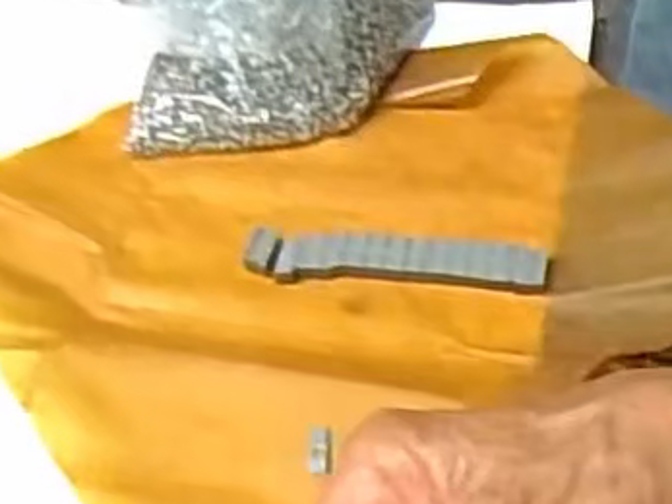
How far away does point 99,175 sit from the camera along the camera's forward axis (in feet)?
1.323

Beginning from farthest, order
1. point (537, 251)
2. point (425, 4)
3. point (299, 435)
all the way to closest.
point (425, 4), point (537, 251), point (299, 435)

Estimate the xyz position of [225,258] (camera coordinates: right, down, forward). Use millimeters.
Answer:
(-31, 2, 374)

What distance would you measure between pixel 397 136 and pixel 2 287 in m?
0.122

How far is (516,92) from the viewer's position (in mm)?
394

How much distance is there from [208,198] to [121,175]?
0.103 feet

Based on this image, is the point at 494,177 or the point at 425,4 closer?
the point at 494,177

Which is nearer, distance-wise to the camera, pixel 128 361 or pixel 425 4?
pixel 128 361

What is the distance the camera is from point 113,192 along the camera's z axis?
1.307 feet

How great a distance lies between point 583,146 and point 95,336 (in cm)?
14.9

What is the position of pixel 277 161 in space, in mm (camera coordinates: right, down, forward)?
(-17, -27, 393)

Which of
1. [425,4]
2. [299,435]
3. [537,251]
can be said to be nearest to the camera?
[299,435]

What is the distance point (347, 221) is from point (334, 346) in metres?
0.047

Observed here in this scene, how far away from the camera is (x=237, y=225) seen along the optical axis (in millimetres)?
381

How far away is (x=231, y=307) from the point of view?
362 mm

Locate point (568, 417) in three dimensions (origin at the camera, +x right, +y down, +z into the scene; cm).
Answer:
(4.4, 3.1, 23.9)

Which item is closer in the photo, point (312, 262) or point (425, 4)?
point (312, 262)

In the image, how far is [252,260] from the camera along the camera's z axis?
369mm

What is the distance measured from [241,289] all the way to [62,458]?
0.070m

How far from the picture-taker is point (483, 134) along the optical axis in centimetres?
38.6

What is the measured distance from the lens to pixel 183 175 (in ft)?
1.303

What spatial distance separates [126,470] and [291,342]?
0.055 m

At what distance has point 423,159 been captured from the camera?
1.261ft
